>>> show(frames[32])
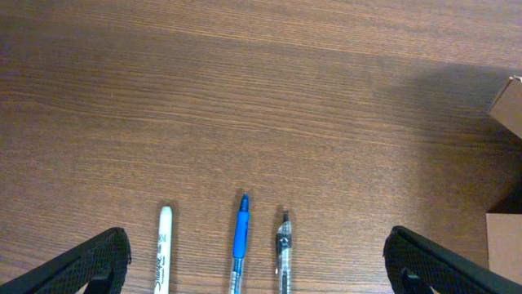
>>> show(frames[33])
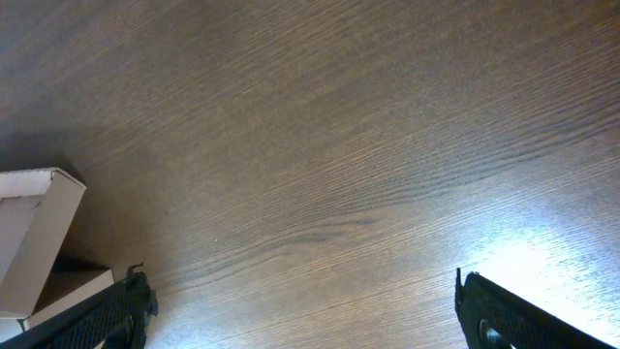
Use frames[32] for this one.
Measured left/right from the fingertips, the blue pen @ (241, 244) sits 2 centimeters left.
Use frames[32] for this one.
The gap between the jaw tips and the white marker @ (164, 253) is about 18 centimeters.
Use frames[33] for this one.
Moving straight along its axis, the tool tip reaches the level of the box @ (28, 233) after 18 centimeters.
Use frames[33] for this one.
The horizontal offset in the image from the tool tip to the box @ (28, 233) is 27 centimeters left.
